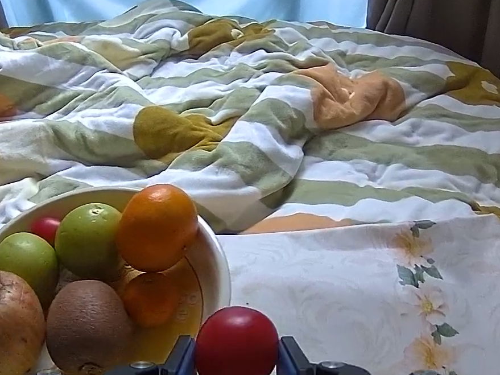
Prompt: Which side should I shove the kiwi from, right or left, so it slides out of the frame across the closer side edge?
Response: right

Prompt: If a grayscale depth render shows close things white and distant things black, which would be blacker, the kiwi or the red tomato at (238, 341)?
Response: the kiwi

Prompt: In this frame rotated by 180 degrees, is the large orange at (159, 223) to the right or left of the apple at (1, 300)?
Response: left

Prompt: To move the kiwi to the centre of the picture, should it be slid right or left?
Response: right

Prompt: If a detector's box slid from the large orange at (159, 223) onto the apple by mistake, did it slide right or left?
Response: left

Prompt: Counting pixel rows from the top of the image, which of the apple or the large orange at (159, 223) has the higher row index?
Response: the apple

